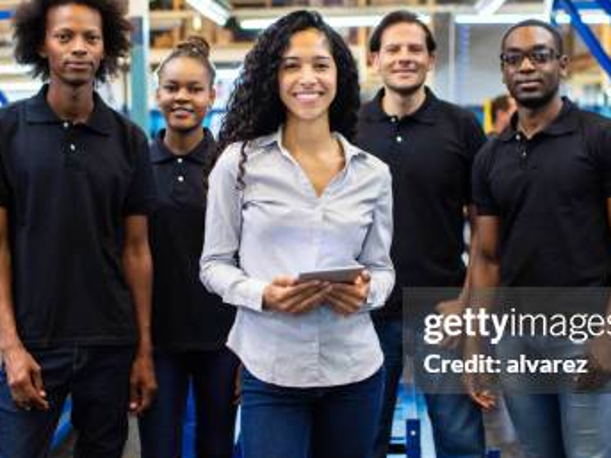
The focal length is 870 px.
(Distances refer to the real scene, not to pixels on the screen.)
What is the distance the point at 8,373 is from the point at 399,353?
1.20 m

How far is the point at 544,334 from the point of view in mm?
2414

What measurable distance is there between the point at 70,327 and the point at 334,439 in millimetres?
787

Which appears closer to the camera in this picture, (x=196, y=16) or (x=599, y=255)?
(x=599, y=255)

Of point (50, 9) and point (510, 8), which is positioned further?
point (510, 8)

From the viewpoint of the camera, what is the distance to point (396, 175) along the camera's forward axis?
2.78 m

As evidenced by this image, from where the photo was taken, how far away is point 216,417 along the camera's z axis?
2.62m

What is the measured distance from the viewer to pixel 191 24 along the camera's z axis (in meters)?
11.0

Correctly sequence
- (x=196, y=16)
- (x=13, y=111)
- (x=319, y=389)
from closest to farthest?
(x=319, y=389) → (x=13, y=111) → (x=196, y=16)

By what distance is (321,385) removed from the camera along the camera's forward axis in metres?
1.93

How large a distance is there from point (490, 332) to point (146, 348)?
104 centimetres

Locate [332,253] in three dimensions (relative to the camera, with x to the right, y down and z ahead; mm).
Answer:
(60, 56, 1951)

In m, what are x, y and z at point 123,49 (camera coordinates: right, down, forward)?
(-0.55, -0.55, 2.63)

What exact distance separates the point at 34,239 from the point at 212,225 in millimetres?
566

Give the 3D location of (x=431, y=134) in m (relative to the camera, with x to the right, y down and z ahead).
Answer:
(0.41, -0.31, 2.81)

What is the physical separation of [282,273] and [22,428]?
0.89 metres

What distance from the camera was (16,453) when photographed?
2.30 metres

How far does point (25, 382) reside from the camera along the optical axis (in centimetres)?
225

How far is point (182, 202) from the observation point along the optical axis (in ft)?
8.49

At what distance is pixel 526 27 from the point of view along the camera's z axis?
8.09 feet

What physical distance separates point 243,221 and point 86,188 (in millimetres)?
538

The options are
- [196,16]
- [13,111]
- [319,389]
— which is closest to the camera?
[319,389]

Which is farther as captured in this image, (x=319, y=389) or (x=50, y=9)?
(x=50, y=9)
